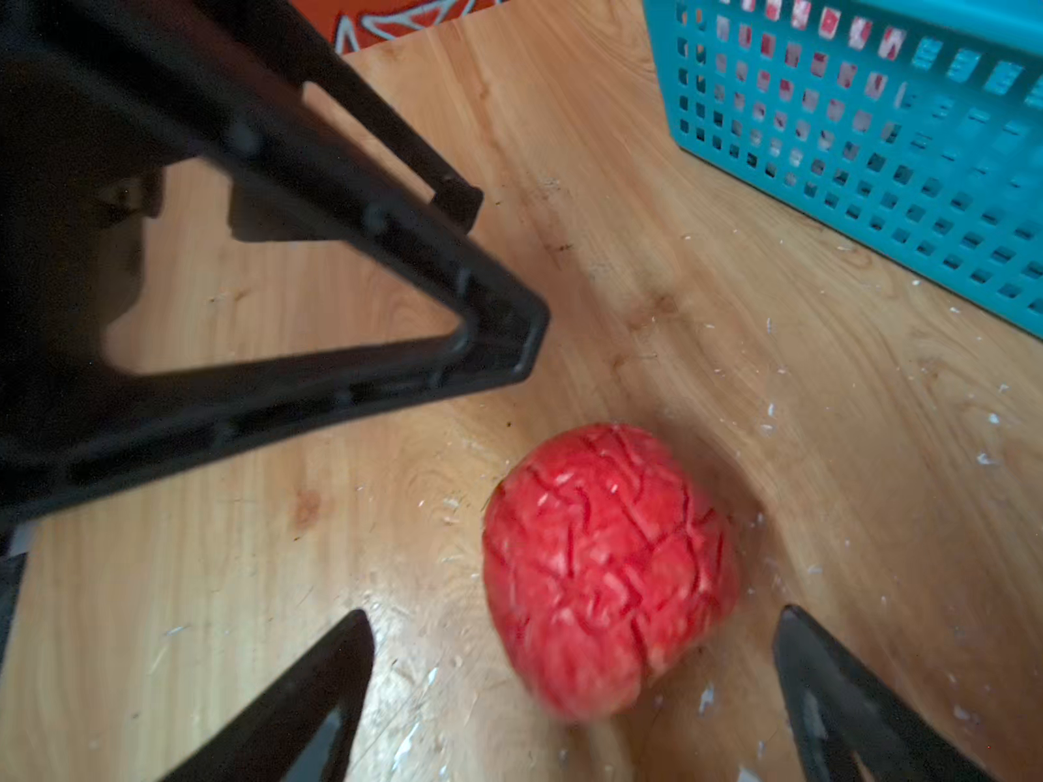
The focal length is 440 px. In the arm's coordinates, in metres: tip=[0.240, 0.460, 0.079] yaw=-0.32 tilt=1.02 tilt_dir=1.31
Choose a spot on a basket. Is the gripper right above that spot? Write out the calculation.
Basket: at (991, 137)
Spot straight below the gripper: (579, 631)
Offset right in the picture ≈ 0.129 m
Offset up in the picture ≈ 0.126 m
Picture right, in the arm's axes = (cos(yaw), sin(yaw)) = (cos(-0.32), sin(-0.32)) = (0.949, -0.315)
Picture up, in the arm's axes = (-sin(yaw), cos(yaw)) = (0.315, 0.949)
Move = offset right × picture right + offset up × picture up = 0.129 × (0.949, -0.315) + 0.126 × (0.315, 0.949) = (0.162, 0.079) m
New position = tip + move = (0.240, 0.460) + (0.162, 0.079) = (0.402, 0.539) m
Distance to move = √(0.162² + 0.079²) = 0.180 m
Lined up (within 0.02 m)? 0.180 ≥ 0.02, so no
